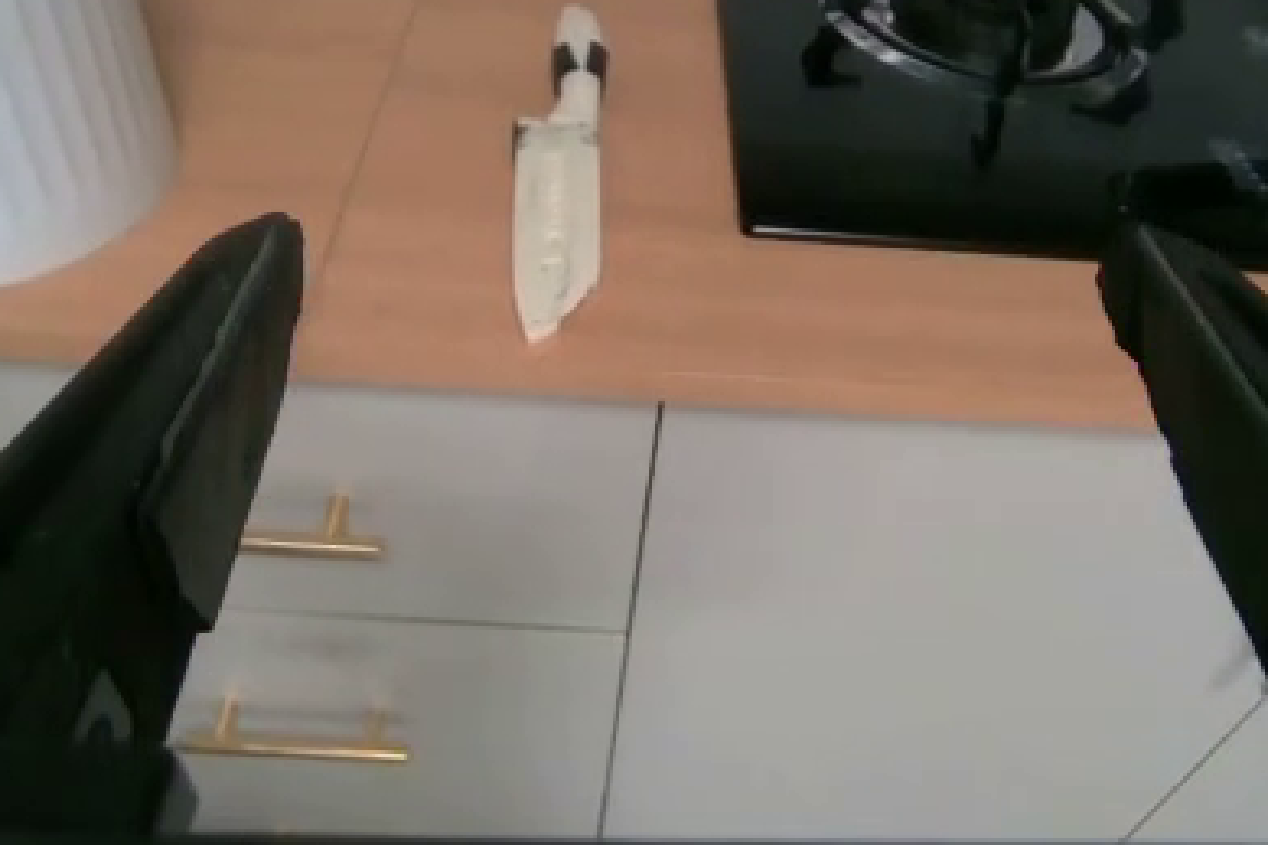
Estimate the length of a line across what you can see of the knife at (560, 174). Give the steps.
Actual size ≈ 4.3 cm
Edge pixels: (512, 173), (596, 176)
Size in the image = √((596 − 512)² + (176 − 173)²) = 84 px
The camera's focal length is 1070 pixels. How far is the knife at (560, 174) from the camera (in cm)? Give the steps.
Distance = focal length × actual size / size in the image = 1070 × 4.3 / 84 = 54.8 cm
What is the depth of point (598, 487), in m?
0.572
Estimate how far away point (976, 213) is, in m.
0.564
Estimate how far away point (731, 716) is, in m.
0.806
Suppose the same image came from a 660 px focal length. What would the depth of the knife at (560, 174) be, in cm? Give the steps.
Distance = focal length × actual size / size in the image = 660 × 4.3 / 84 = 33.8 cm
